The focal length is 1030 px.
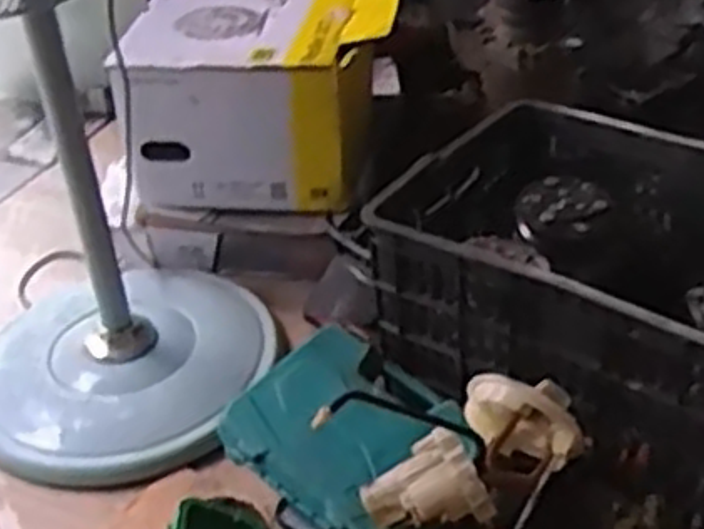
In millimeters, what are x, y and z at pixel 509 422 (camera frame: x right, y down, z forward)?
(150, 150, 1006)

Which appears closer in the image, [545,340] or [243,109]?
[545,340]

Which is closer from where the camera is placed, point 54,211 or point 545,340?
point 545,340

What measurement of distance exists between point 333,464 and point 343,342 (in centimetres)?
16.3

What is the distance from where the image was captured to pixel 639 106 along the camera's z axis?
1673 millimetres

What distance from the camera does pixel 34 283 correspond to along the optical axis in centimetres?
150.8

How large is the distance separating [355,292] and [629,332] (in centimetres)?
43.6

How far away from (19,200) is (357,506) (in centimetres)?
101.3

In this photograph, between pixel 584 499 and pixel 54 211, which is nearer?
pixel 584 499

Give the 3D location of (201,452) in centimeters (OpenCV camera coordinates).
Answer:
(-17.5, 21.7, 120.8)

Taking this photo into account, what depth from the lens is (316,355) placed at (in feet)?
3.766

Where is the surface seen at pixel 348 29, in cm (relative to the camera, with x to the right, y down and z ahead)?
(-0.5, -31.5, 135.7)

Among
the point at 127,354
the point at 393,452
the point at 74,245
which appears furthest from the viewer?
the point at 74,245

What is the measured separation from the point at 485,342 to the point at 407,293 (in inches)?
3.89

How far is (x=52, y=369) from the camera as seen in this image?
1.305 metres

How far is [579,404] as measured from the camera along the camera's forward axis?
102.4 cm

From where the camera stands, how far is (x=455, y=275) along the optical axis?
1079 millimetres

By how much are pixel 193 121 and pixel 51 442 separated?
1.439ft

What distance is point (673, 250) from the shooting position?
125.6cm

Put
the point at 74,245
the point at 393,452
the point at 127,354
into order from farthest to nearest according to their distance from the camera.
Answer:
the point at 74,245, the point at 127,354, the point at 393,452

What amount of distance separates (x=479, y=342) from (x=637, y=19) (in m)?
0.883

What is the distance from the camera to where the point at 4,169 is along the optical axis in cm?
182.1

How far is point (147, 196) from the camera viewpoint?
1.388m
